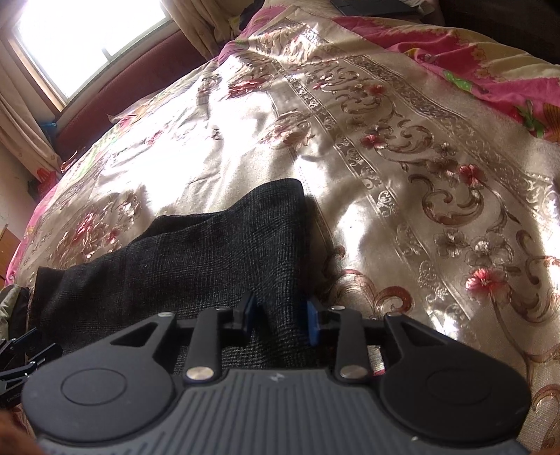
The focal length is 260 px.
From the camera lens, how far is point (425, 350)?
6.0cm

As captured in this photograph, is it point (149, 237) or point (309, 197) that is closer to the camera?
point (309, 197)

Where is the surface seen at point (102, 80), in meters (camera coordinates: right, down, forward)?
(-1.588, -1.423, 1.663)

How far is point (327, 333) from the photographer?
0.09 metres

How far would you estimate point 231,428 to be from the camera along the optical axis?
40 mm

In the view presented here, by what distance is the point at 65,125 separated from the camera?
68.85 inches

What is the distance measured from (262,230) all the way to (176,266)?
10.4 cm

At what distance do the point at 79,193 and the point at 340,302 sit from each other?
86.6 cm

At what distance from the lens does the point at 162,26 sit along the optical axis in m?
1.53

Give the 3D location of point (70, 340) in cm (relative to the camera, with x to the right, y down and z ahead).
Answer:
(-24.7, 12.6, 22.1)

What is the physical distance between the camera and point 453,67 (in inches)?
9.18

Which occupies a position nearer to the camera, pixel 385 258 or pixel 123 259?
pixel 385 258

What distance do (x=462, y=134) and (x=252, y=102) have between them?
0.37 meters

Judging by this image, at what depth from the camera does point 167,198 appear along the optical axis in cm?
35.6

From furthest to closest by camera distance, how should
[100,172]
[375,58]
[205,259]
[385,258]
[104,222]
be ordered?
[100,172] > [104,222] > [375,58] > [205,259] > [385,258]

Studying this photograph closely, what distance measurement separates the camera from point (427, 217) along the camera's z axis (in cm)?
16.1

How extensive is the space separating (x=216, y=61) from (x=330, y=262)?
0.95 m

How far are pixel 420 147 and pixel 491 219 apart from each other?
104 mm

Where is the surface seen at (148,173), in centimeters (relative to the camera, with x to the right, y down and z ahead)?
(-25.6, -12.5, 46.8)

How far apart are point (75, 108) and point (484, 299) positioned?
9.441ft

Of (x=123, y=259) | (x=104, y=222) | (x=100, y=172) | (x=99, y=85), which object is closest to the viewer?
(x=123, y=259)

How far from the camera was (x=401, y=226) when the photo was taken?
167 mm

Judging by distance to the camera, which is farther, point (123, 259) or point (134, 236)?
point (134, 236)
